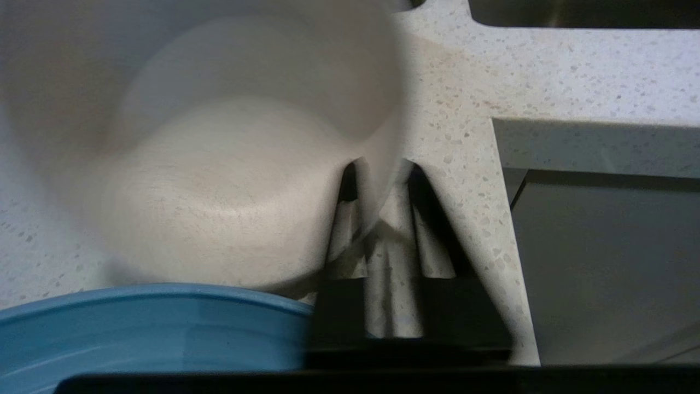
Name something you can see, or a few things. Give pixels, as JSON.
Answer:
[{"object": "off-white bowl", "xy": [219, 164]}]

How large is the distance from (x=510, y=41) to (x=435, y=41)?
4.9cm

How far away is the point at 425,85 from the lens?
21.1cm

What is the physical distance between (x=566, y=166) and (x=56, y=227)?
0.894 ft

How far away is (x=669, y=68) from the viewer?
0.689ft

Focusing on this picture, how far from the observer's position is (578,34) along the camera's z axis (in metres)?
0.236

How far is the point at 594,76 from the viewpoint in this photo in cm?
20.9

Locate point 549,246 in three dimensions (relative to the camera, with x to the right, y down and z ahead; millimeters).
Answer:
(173, 41, 307)

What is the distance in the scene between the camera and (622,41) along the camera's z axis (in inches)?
9.02

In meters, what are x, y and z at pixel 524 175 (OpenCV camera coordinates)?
(0.119, -0.016, 0.243)

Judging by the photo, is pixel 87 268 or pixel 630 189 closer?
pixel 87 268

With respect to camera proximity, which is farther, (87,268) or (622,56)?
(622,56)

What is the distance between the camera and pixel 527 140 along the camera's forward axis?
7.96 inches

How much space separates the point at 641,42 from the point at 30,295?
35.5 centimetres

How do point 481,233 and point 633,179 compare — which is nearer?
point 481,233

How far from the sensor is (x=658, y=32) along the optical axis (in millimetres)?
232

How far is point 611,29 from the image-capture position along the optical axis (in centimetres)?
23.8

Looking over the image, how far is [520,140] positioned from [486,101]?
30mm
